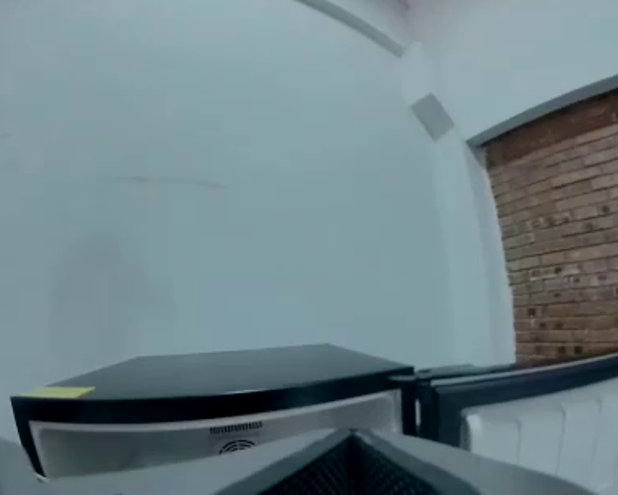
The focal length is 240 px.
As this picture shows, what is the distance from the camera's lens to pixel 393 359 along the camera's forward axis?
2.355 feet

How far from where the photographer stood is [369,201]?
0.868 metres

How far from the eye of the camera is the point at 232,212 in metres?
0.639

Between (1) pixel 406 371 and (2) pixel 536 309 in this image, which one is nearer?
(1) pixel 406 371

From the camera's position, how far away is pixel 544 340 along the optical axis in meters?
0.719

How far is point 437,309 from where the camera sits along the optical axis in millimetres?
881

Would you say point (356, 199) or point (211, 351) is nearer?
point (211, 351)

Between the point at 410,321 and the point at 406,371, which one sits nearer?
the point at 406,371

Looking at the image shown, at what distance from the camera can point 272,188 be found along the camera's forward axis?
0.712m

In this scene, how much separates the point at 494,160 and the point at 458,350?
39.71 inches

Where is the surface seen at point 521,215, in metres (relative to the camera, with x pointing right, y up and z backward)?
(0.987, 0.205, -0.921)

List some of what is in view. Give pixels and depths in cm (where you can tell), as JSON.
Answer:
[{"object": "brick wall", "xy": [613, 230]}, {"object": "door", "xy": [573, 421], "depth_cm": 11.3}]

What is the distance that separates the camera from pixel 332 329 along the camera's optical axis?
0.658 m

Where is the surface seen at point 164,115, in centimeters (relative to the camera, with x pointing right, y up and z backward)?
(-39.7, 36.9, -63.3)

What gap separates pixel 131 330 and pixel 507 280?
1.406 m

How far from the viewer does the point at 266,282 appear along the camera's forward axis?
24.46 inches

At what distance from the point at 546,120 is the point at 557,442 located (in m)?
1.414

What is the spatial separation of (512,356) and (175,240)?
137.7cm
